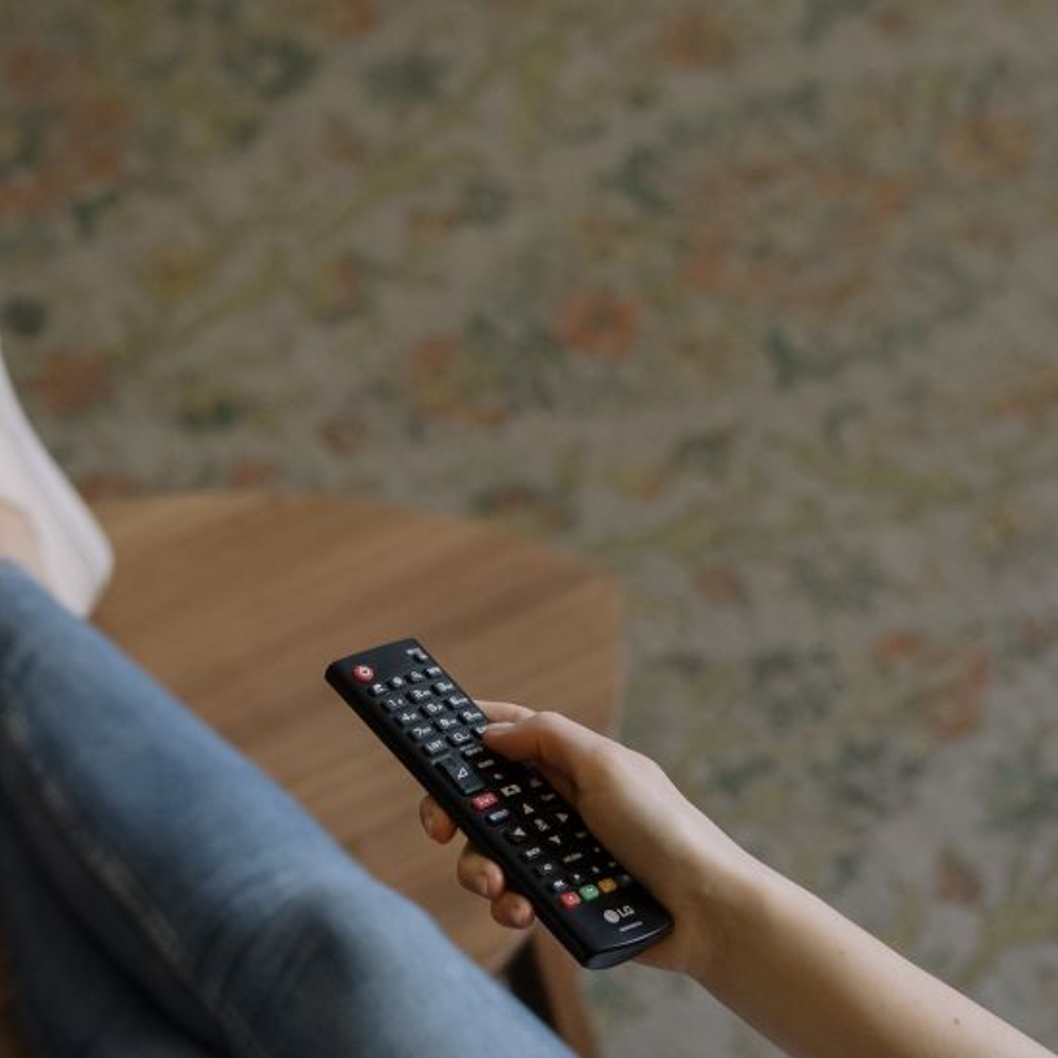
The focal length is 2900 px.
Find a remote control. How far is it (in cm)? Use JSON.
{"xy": [499, 803], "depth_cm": 114.1}
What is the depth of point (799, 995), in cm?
109.9
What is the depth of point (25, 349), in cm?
199.2
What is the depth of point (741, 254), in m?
2.01
